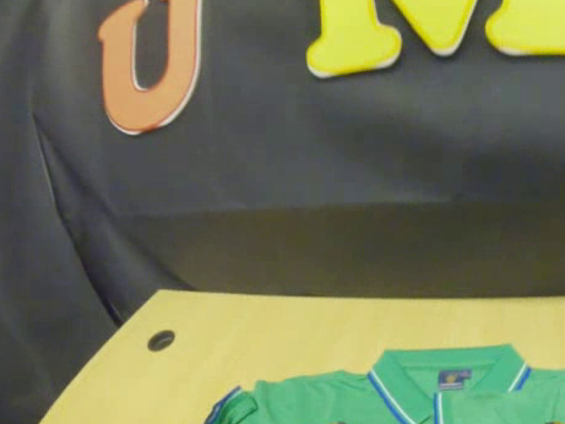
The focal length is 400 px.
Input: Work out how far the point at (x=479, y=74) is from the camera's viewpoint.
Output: 0.336m
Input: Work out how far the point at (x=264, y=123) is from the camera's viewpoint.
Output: 0.490m
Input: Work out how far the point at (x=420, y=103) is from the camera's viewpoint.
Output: 0.380m
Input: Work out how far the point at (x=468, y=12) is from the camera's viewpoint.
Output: 0.316m
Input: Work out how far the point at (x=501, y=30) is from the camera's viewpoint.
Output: 0.305m
